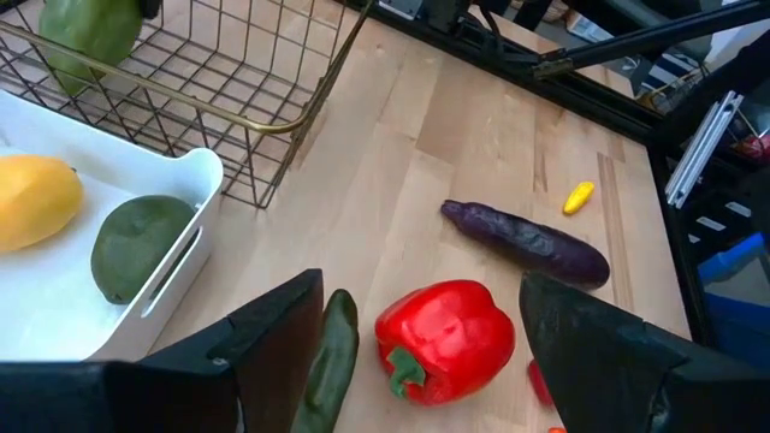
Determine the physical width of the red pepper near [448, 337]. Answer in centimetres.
Approximately 8.8 cm.
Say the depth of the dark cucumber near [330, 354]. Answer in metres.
About 0.241 m from the camera.
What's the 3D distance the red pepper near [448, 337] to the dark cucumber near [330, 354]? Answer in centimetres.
Roughly 7.3 cm in a straight line.
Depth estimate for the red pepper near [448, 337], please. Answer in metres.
Depth: 0.233 m.
